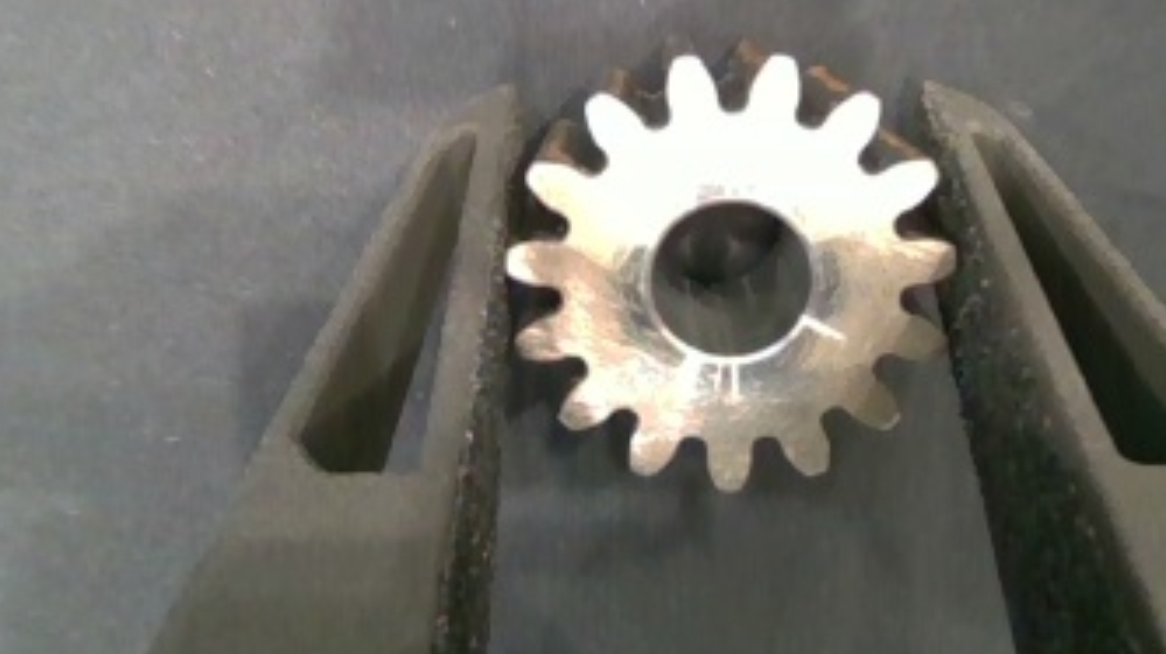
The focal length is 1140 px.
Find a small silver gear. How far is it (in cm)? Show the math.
Position in the image: (726, 159)
Opposite edges: (698, 61), (758, 437)
Size in the image = √((758 − 698)² + (437 − 61)²) = 381 px
Actual size ≈ 3.5 cm
Depth = focal length × actual size ÷ size in the image = 1140 × 3.5 ÷ 381 = 10.5 cm
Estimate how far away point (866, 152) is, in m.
0.10
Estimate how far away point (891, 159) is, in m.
0.10
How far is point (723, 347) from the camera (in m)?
0.10
